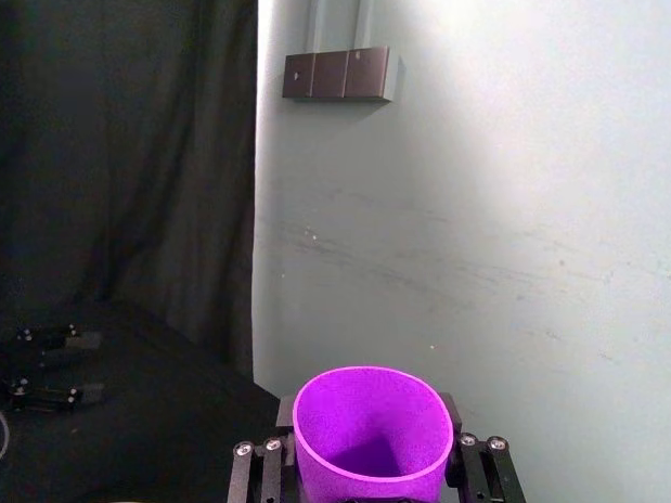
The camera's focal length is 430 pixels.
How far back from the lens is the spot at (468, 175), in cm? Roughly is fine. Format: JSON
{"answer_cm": 71}

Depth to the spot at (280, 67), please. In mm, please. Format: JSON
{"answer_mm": 961}

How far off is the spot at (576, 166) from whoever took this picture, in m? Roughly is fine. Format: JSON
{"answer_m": 0.61}

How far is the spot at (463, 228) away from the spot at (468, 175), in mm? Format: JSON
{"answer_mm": 89}

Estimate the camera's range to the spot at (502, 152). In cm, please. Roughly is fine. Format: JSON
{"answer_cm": 67}

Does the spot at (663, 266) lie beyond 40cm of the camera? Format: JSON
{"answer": true}

